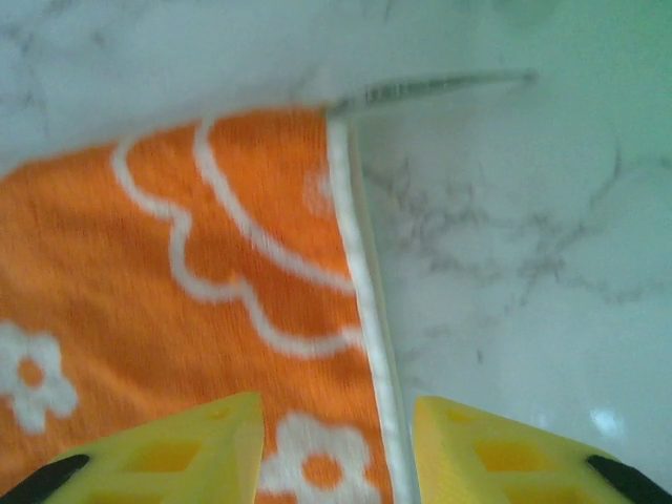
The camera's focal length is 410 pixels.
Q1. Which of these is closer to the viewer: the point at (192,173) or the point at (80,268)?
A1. point at (192,173)

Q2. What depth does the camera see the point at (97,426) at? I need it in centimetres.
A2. 17.5

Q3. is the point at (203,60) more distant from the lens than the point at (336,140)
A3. yes

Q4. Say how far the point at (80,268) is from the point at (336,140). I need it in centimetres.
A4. 11.7

